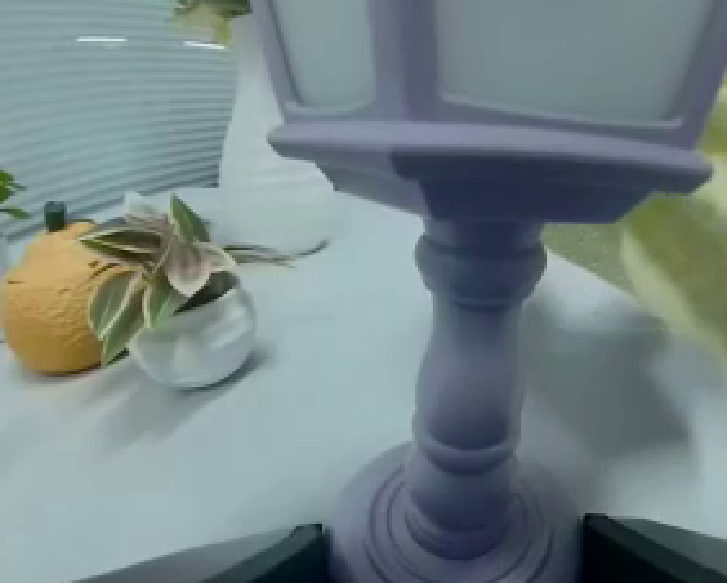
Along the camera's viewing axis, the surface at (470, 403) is 5.8 centimeters out.
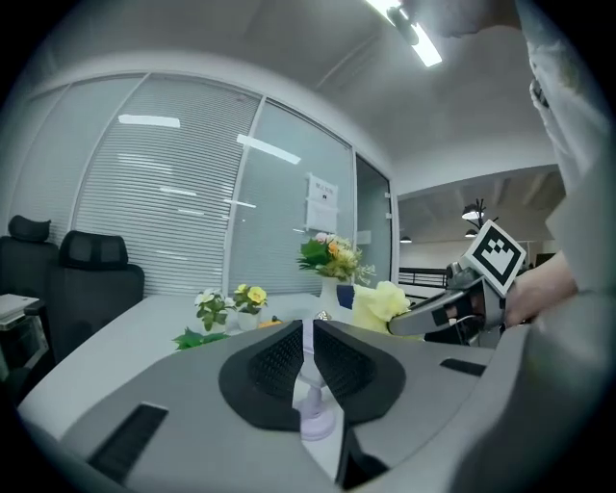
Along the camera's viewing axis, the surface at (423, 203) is 207.8 centimeters out.
